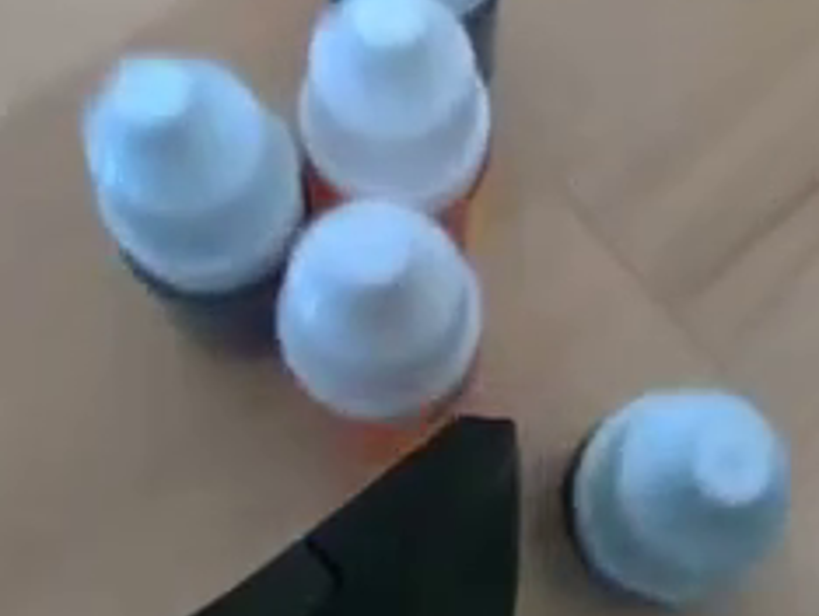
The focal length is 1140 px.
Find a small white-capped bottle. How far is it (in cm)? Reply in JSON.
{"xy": [393, 106], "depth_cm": 9.3}
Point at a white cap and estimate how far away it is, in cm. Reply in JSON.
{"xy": [190, 152], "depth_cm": 8.8}
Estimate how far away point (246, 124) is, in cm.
9.2
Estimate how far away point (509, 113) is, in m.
0.140
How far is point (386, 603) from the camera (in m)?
0.066
